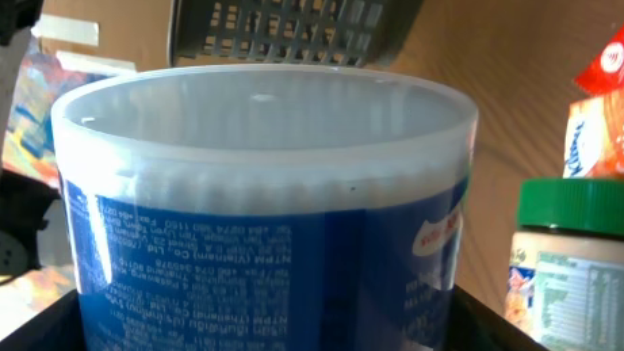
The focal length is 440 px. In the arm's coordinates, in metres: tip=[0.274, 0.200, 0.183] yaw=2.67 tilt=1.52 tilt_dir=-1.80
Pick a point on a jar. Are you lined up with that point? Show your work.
Jar: pixel (601, 255)
Going straight down, the gripper lands: right of the image
Offset right in the image ≈ -0.018 m
Offset up in the image ≈ 0.062 m
Image right, in the arm's axes = (cos(yaw), sin(yaw)) = (cos(2.67), sin(2.67)) = (-0.891, 0.454)
Image up, in the arm's axes = (-sin(yaw), cos(yaw)) = (-0.454, -0.891)
Move = offset right * image right + offset up * image up = -0.018 * (-0.891, 0.454) + 0.062 * (-0.454, -0.891) = (-0.012, -0.063) m
Target = tip + move = (0.274, 0.200) + (-0.012, -0.063) = (0.262, 0.137) m
Distance to move = sqrt((-0.012)^2 + (-0.063)^2) = 0.064 m
Lined up (within 0.02 m)? 0.064 >= 0.02, so no
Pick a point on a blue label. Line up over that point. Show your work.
Blue label: pixel (252, 311)
Going straight down, the gripper lands: right of the image
Offset right in the image ≈ 0.031 m (as if seen from straight overhead; perspective puts the point's pixel left of the landing spot)
Offset up in the image ≈ -0.016 m
Image right, in the arm's axes = (cos(yaw), sin(yaw)) = (cos(2.67), sin(2.67)) = (-0.891, 0.454)
Image up, in the arm's axes = (-sin(yaw), cos(yaw)) = (-0.454, -0.891)
Move = offset right * image right + offset up * image up = 0.031 * (-0.891, 0.454) + (-0.016) * (-0.454, -0.891) = (-0.020, 0.028) m
Target = tip + move = (0.274, 0.200) + (-0.020, 0.028) = (0.254, 0.228) m
Distance to move = sqrt((-0.020)^2 + 0.028^2) = 0.034 m
Lined up already (within 0.02 m)? 0.034 >= 0.02, so no
